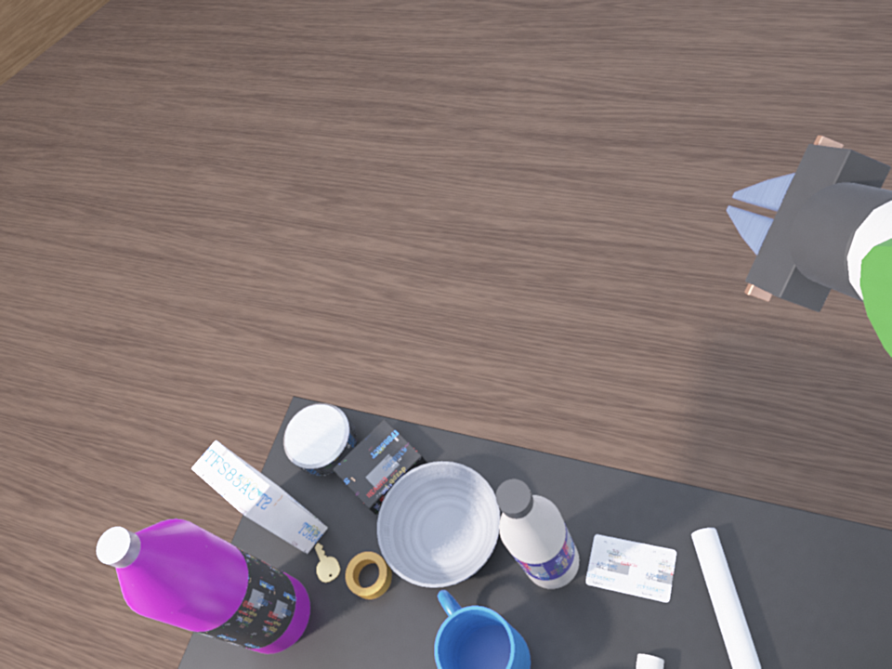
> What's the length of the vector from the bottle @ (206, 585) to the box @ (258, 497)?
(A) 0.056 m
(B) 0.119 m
(B) 0.119 m
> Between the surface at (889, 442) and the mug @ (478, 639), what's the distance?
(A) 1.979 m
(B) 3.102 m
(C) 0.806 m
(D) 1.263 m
(D) 1.263 m
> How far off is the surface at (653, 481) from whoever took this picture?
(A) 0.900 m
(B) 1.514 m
(A) 0.900 m
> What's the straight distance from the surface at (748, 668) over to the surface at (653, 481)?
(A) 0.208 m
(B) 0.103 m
(A) 0.208 m
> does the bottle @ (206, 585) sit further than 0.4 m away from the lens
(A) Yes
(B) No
(A) Yes
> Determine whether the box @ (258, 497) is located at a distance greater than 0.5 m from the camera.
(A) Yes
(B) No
(A) Yes
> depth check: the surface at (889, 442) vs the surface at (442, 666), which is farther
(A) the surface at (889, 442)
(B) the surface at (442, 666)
(A) the surface at (889, 442)
